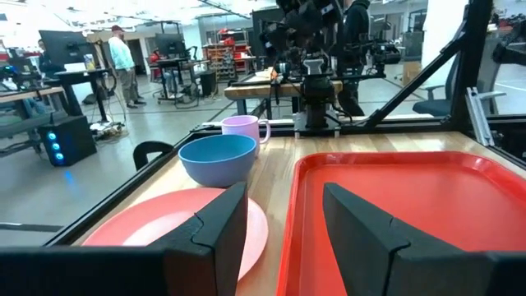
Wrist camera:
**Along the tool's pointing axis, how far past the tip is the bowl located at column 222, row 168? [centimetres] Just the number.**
33.4

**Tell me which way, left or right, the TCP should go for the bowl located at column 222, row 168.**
left

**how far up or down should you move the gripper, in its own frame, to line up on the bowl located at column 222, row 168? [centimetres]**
13.6 down

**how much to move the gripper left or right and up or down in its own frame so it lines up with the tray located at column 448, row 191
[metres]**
0.286 to the right; 0.154 down

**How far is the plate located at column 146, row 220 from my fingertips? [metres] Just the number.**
0.388

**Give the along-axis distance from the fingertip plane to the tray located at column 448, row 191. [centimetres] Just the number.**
28.3

